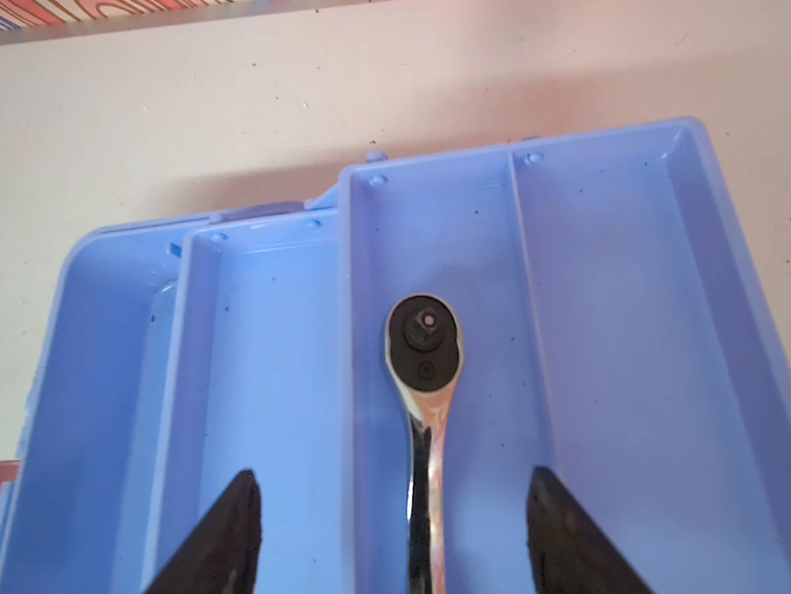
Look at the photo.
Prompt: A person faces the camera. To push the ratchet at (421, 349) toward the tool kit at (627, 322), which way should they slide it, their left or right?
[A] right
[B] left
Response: B

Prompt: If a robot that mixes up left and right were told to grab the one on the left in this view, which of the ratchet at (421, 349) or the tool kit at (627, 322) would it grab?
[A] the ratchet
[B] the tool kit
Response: B

